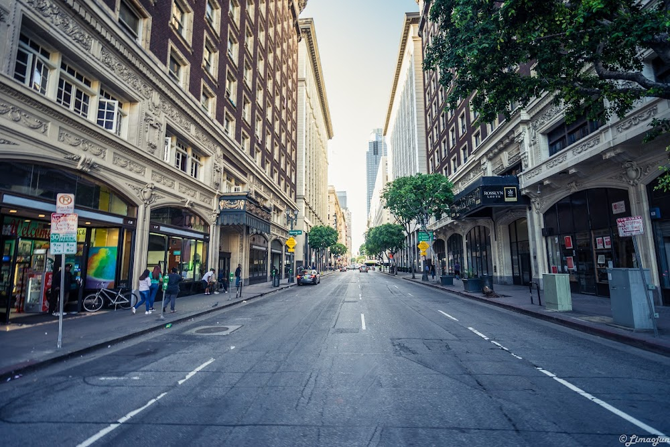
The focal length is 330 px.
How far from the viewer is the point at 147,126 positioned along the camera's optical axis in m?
15.6

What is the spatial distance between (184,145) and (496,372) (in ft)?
65.2

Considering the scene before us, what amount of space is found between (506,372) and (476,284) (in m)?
16.0

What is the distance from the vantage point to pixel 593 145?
1494cm

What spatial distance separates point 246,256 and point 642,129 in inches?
1024

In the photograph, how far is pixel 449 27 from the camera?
36.0 ft

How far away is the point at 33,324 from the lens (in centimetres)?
989

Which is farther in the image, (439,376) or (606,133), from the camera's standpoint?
(606,133)

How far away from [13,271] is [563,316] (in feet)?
58.1

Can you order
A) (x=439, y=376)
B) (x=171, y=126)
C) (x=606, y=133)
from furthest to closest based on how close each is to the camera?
(x=171, y=126)
(x=606, y=133)
(x=439, y=376)

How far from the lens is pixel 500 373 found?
555cm

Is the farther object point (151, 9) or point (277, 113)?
point (277, 113)

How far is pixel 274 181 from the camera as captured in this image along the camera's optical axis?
3766cm

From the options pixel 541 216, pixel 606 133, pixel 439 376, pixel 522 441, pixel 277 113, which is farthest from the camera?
pixel 277 113

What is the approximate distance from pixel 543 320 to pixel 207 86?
22.2 m

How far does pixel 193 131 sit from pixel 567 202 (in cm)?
2187

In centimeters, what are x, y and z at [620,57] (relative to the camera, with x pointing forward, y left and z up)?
(928, -805, 467)

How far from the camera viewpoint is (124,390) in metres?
5.00

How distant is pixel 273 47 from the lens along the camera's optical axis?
37.7 m

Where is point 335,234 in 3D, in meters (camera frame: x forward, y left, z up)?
(69.19, -0.07, -2.26)

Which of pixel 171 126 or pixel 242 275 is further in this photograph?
pixel 242 275

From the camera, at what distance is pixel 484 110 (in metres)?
10.6

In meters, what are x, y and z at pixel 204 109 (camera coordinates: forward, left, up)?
(20.81, 8.25, 7.21)
